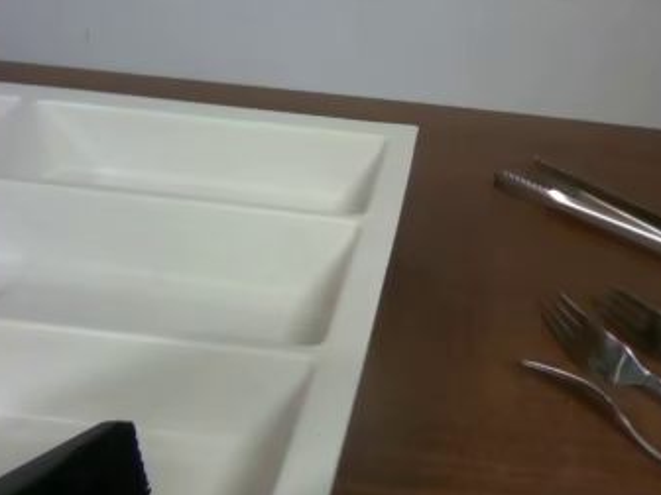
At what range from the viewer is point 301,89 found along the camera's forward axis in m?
0.623

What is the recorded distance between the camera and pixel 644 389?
0.994ft

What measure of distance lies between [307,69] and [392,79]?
0.264 ft

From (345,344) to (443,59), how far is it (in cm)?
39.1

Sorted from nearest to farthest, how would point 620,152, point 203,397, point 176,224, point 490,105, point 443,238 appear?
1. point 203,397
2. point 176,224
3. point 443,238
4. point 620,152
5. point 490,105

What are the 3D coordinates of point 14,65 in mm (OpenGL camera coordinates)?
(-296, 175, -659)

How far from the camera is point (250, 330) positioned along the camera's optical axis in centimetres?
34.4

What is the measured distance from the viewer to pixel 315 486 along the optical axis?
0.209 m

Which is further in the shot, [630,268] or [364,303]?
[630,268]

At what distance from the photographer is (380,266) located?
1.007 feet

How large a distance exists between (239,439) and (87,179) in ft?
0.855

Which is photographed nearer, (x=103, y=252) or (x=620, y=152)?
(x=103, y=252)

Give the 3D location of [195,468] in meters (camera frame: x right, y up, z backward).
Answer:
(-0.053, -0.090, -0.278)

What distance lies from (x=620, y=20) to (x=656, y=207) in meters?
0.185

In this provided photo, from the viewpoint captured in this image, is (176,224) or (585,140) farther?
(585,140)

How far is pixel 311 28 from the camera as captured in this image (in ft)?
1.926

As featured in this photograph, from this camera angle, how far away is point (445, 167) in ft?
1.633

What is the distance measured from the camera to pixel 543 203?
45.0 cm

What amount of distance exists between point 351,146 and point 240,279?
0.401ft

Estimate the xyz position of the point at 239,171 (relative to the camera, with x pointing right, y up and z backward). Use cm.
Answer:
(-6.1, 5.3, -46.0)

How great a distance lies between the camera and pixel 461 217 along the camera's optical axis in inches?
17.20

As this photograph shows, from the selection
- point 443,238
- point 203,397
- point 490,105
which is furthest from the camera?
point 490,105

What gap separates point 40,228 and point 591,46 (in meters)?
0.454
